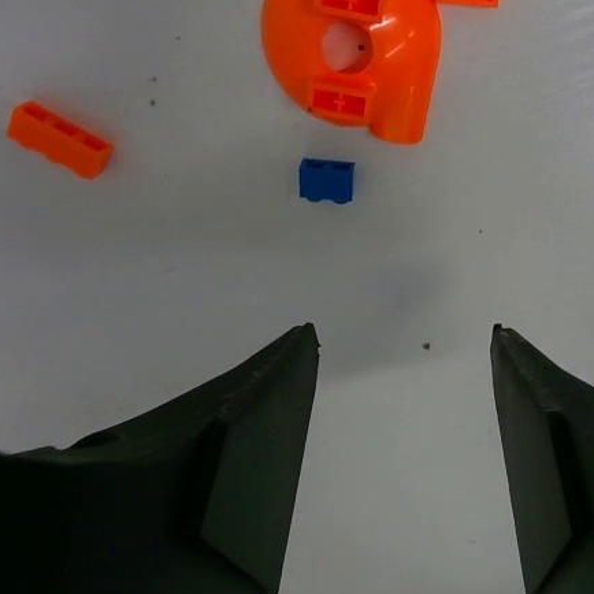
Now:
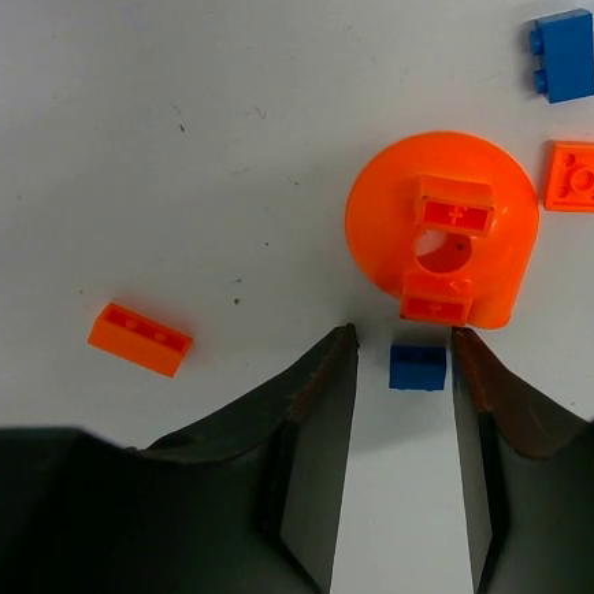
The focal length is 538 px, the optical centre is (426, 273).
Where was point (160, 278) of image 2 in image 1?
[78, 74]
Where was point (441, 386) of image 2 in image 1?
[350, 197]
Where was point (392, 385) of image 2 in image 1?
[302, 193]
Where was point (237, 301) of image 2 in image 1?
[153, 103]
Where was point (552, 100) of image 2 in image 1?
out of view
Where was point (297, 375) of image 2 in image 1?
on the gripper
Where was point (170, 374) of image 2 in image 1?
[90, 177]
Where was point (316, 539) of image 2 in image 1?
on the gripper
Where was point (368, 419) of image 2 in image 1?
[286, 243]
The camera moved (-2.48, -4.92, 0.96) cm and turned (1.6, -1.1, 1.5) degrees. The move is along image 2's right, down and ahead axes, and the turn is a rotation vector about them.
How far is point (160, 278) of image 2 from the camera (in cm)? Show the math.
In image 1: (78, 74)
Lens distortion: small
Without the rotation = (78, 74) rotated by (-1.6, 1.1, -1.5) degrees = (91, 102)
Shift in y = 102 − 278 = -176 px
Pixels from centre = 102 − 273 = -171 px
Depth = (focal length × move down − pixels from centre × move ahead) ÷ shift = (538 × (-4.92) − (-171) × 0.96) ÷ (-176) = (-2646.96 − (-164.16)) ÷ (-176) = -2482.8 ÷ (-176) = 14.1 cm
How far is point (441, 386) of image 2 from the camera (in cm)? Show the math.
In image 1: (350, 197)
Lens distortion: small
Without the rotation = (350, 197) rotated by (-1.6, 1.1, -1.5) degrees = (359, 214)
Shift in y = 214 − 386 = -172 px
Pixels from centre = 214 − 273 = -59 px
Depth = (focal length × move down − pixels from centre × move ahead) ÷ shift = (538 × (-4.92) − (-59) × 0.96) ÷ (-172) = (-2646.96 − (-56.64)) ÷ (-172) = -2590.32 ÷ (-172) = 15.1 cm
